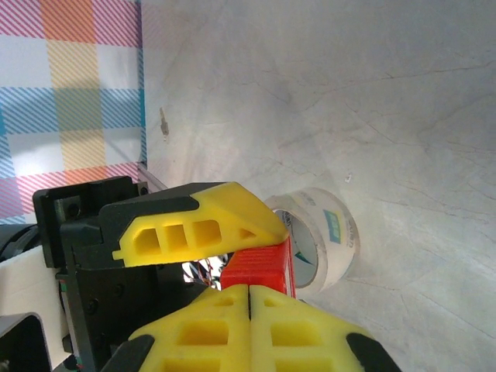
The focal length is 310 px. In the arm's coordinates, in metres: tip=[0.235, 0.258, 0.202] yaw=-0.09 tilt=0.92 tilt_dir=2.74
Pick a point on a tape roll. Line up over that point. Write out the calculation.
Tape roll: at (321, 225)
Where the gripper would land: (465, 198)
Gap right in the image ≈ -0.091 m
Gap up in the image ≈ -0.034 m
Image right, in the arm's axes = (cos(yaw), sin(yaw)) = (cos(-0.09), sin(-0.09)) = (0.996, -0.090)
Image up, in the arm's axes = (-sin(yaw), cos(yaw)) = (0.090, 0.996)
Move = gap right · image right + gap up · image up = -0.091 · (0.996, -0.090) + (-0.034) · (0.090, 0.996) = (-0.094, -0.026) m
Target = tip + move = (0.235, 0.258) + (-0.094, -0.026) = (0.141, 0.232) m
Length of the move = √((-0.094)² + (-0.026)²) = 0.098 m
Lined up to begin with (within 0.02 m)? 0.098 ≥ 0.02, so no
